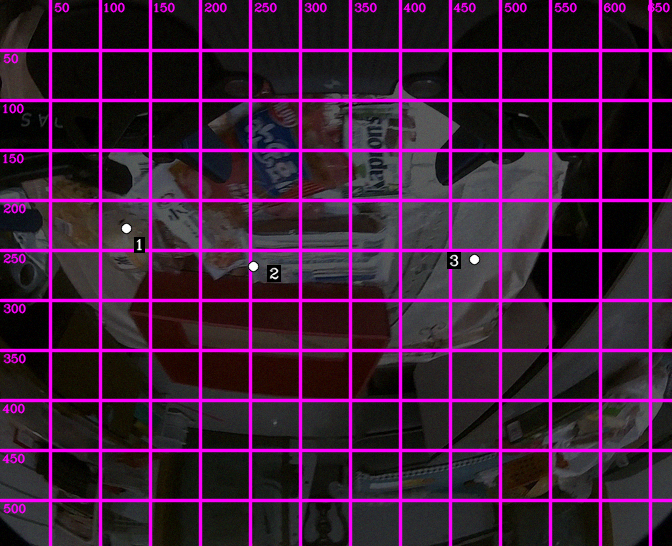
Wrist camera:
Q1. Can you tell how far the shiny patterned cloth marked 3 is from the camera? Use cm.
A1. 33.1

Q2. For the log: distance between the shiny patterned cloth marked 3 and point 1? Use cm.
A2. 36.6

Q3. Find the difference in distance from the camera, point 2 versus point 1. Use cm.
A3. 6.4

